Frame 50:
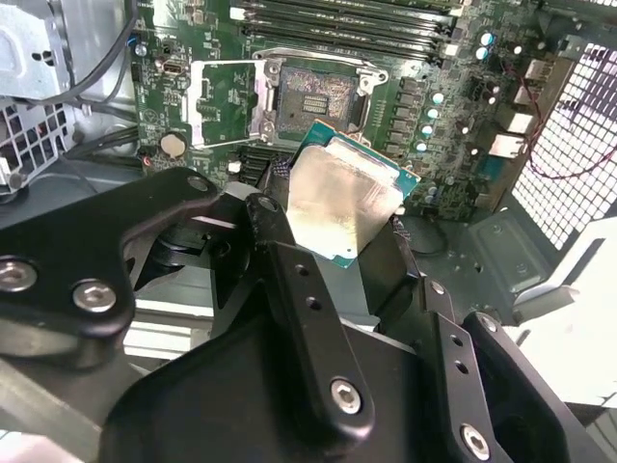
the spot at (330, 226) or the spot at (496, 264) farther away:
The spot at (496, 264).
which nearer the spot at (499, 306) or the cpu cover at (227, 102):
The spot at (499, 306).
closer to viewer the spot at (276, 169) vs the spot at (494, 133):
The spot at (276, 169).
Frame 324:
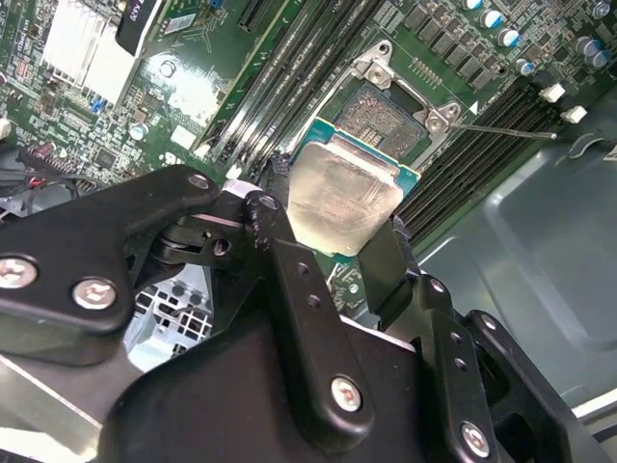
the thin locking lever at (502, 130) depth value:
19.8 centimeters.
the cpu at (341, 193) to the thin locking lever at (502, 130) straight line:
11.1 centimeters.
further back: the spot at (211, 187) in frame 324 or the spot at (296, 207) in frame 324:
The spot at (296, 207) in frame 324.
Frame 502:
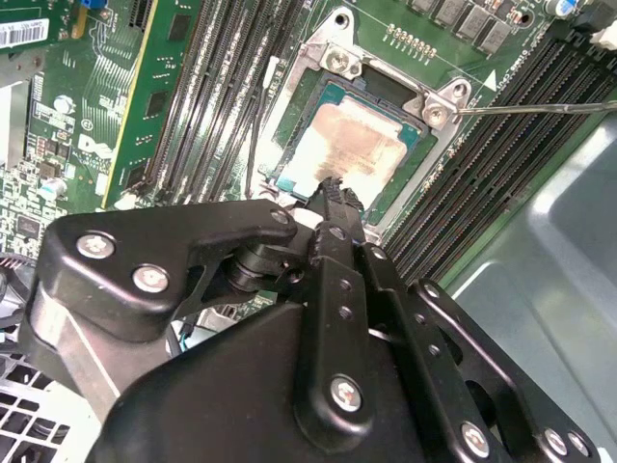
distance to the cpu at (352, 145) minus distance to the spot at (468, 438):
9.9 centimeters.
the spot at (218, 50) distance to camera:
15.0 centimeters.
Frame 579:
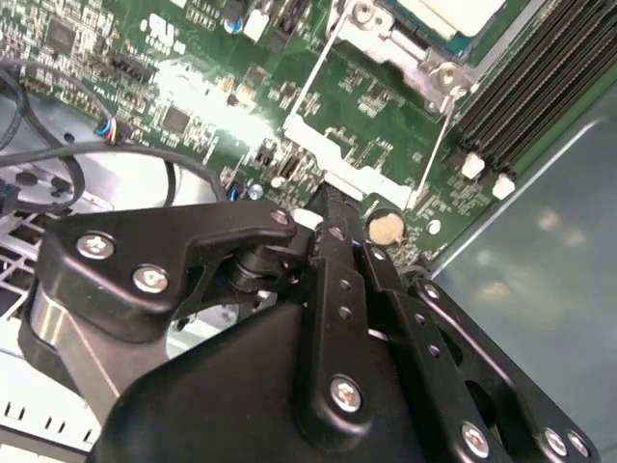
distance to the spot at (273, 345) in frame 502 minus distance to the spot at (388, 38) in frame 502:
-7.6 centimeters.
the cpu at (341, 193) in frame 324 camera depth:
14.2 centimeters.
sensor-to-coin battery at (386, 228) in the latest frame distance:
21.0 centimeters.
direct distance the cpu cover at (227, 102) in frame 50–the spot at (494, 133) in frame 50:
20.8 centimeters.
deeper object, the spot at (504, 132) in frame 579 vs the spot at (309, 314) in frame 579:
The spot at (504, 132) in frame 579.
